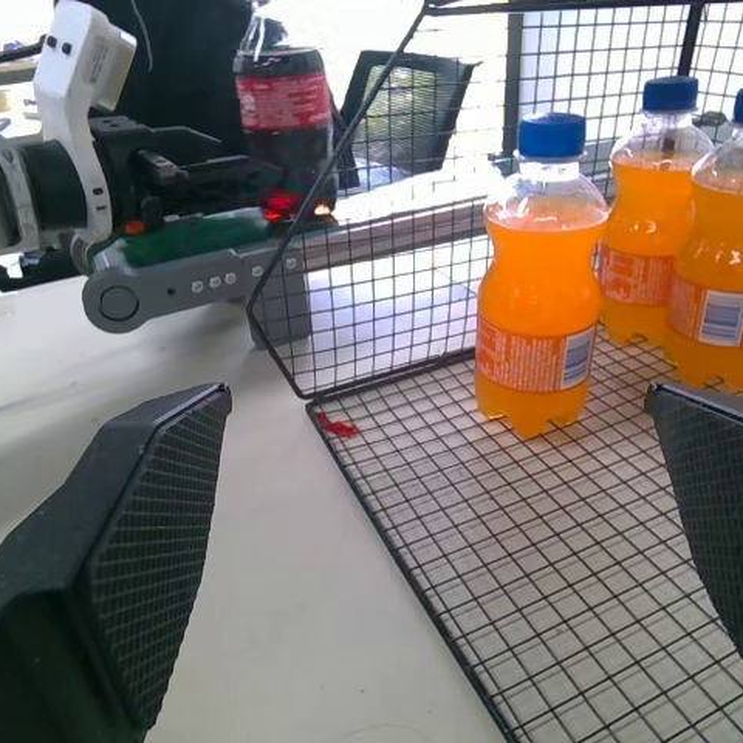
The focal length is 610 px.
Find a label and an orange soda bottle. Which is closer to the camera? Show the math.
Label: at (517, 362), depth ≈ 31.3 cm
Orange soda bottle: at (655, 155), depth ≈ 36.0 cm
Compare the depths: 31.3 < 36.0
Closer to the camera: label
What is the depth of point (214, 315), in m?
0.497
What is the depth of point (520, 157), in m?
0.284
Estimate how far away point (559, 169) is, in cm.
27.8
